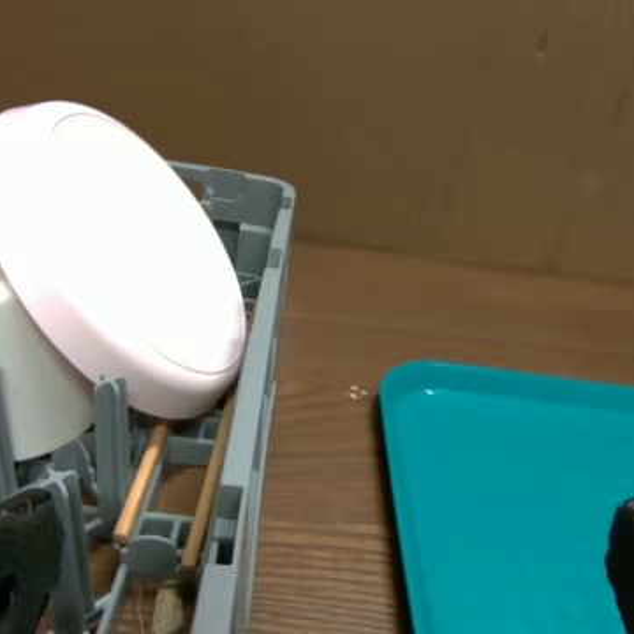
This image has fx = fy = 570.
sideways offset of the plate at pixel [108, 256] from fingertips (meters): 0.10 left
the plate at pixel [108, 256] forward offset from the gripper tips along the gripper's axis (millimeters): 174
